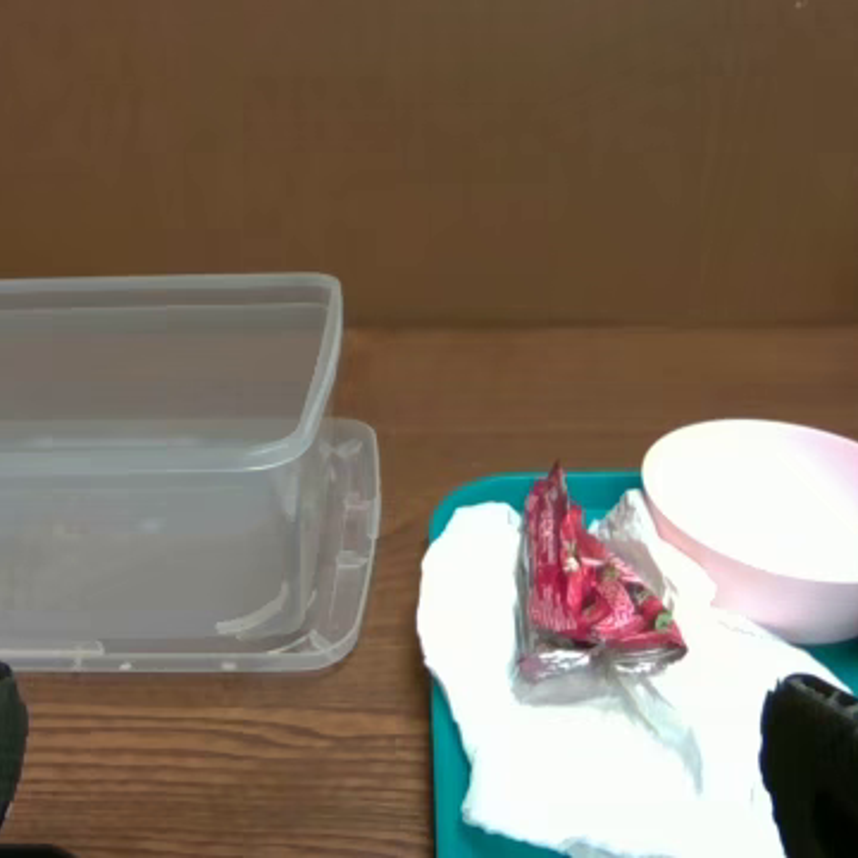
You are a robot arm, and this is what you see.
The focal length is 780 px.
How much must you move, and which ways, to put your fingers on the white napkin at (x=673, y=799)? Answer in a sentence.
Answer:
It needs 8.8 centimeters right, 14.1 centimeters down and 9.8 centimeters forward.
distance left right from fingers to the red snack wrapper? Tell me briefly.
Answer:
Just about 7.6 centimeters right.
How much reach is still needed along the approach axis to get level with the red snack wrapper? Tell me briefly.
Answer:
Approx. 16.6 centimeters.
